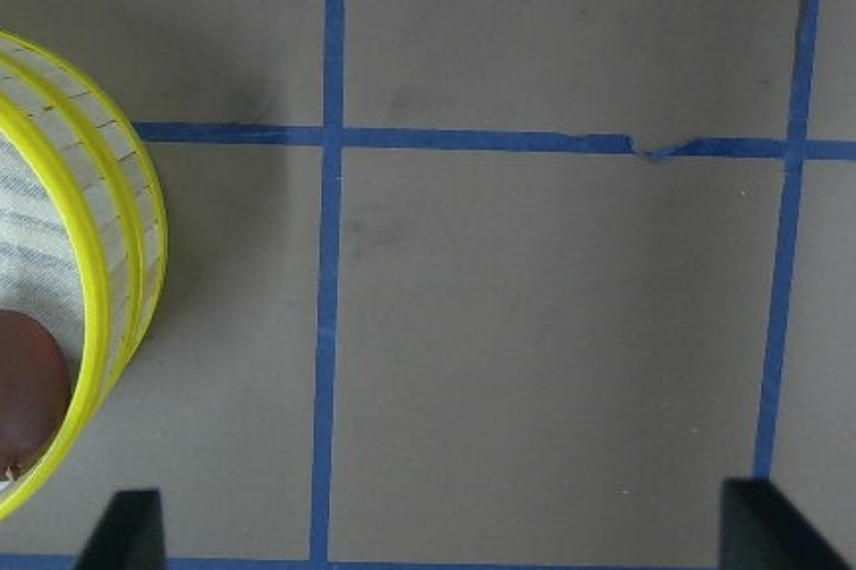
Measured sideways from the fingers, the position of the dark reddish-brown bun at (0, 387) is 15.4 centimetres left.
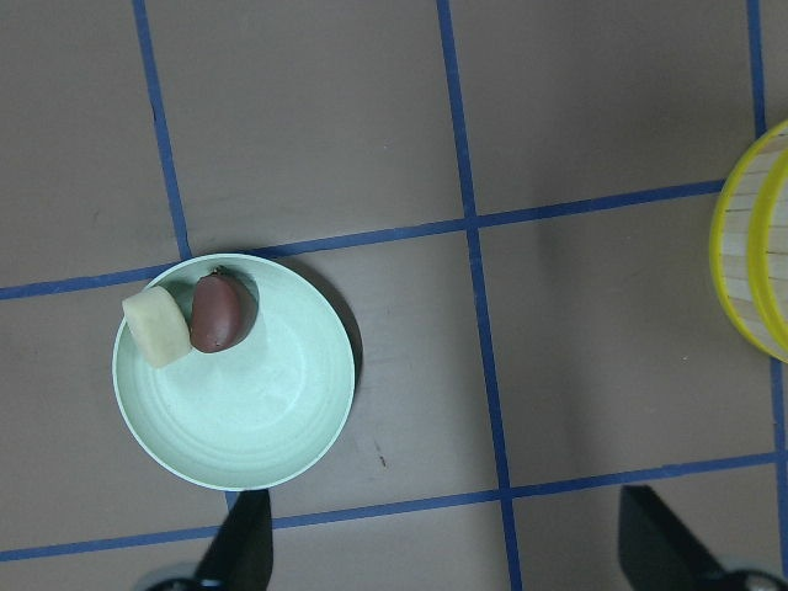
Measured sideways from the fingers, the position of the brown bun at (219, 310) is 15.5 centimetres left.
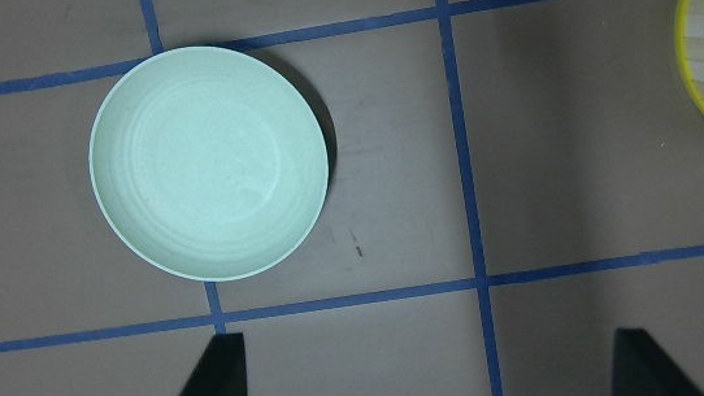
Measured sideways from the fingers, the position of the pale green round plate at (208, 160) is 16.4 centimetres left.
